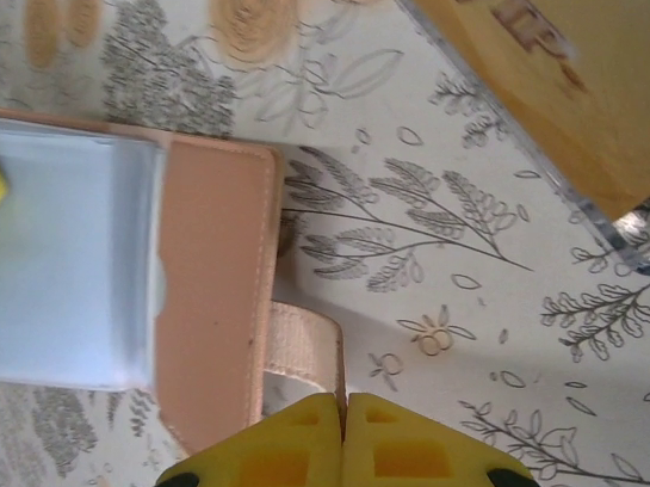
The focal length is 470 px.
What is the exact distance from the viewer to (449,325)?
0.110 meters

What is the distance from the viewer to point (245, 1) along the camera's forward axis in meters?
0.142

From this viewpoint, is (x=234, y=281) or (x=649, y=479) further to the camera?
(x=234, y=281)

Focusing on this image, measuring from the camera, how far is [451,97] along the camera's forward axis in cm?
10.5

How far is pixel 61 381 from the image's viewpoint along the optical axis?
0.178 meters

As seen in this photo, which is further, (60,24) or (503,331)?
(60,24)

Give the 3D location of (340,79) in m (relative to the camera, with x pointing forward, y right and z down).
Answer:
(0.122, 0.004, -0.043)

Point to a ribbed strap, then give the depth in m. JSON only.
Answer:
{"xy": [303, 344], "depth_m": 0.129}

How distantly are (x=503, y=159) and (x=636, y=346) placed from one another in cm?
4.5

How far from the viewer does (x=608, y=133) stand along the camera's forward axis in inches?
3.40

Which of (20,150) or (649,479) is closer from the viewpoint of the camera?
(649,479)

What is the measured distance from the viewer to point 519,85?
0.312ft

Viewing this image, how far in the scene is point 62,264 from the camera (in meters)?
0.168

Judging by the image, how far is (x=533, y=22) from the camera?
0.092 m

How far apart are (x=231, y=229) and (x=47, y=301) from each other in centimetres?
8.9

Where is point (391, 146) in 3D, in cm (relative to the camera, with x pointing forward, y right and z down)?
(11.5, 1.7, -2.4)

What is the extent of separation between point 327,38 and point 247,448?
0.102 meters
